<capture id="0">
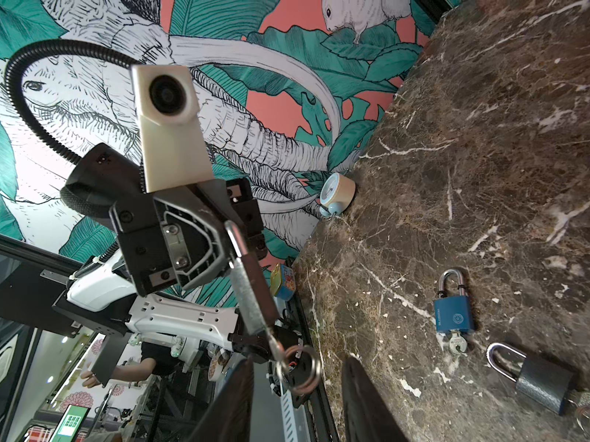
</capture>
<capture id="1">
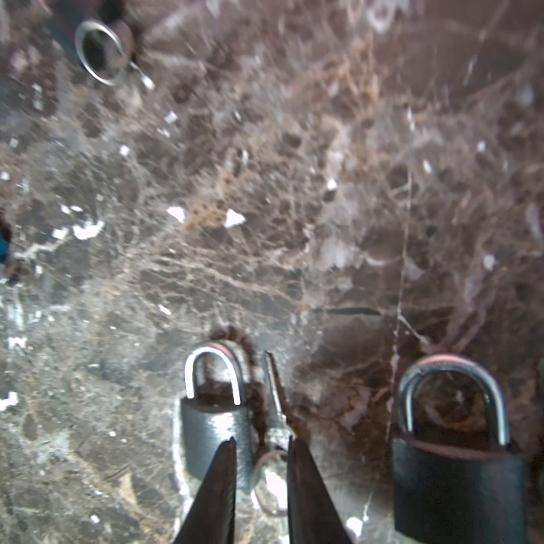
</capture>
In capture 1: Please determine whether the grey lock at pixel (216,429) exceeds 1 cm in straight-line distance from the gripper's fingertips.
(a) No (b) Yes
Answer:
b
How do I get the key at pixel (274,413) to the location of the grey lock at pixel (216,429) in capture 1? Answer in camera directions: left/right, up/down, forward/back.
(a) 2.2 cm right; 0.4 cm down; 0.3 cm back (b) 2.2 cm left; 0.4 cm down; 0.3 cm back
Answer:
b
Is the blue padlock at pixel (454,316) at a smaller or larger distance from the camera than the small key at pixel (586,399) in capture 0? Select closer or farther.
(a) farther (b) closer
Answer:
a
